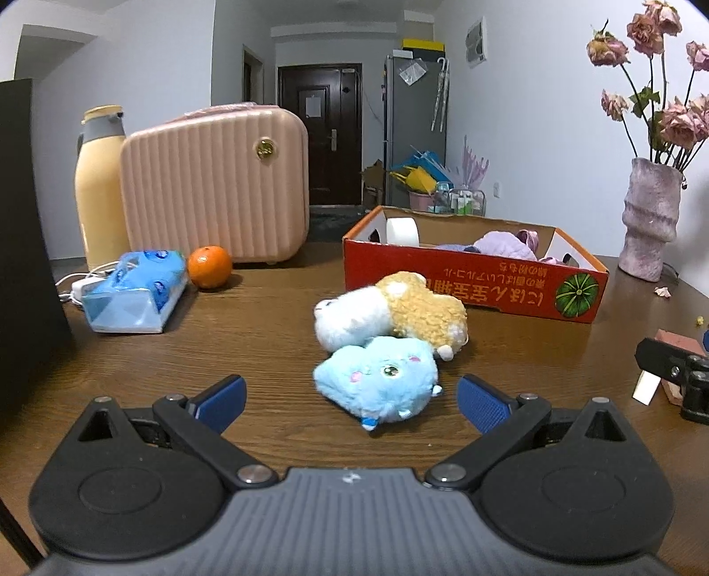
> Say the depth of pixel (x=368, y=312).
0.282 meters
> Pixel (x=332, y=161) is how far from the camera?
4.483 meters
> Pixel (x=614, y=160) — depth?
0.748 meters
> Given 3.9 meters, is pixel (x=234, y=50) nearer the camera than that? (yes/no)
yes
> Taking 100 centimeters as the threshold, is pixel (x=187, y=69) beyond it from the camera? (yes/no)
yes
